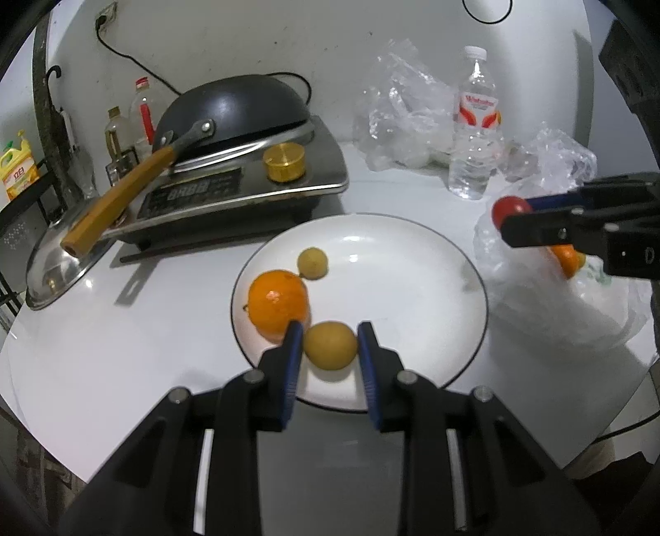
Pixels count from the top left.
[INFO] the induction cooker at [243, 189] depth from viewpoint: 22.0 cm
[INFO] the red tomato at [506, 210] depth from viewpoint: 11.5 cm
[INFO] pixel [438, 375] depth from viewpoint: 12.0 cm
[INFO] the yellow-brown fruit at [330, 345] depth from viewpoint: 10.7 cm
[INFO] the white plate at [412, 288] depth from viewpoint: 19.2 cm
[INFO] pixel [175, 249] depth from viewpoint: 27.3 cm
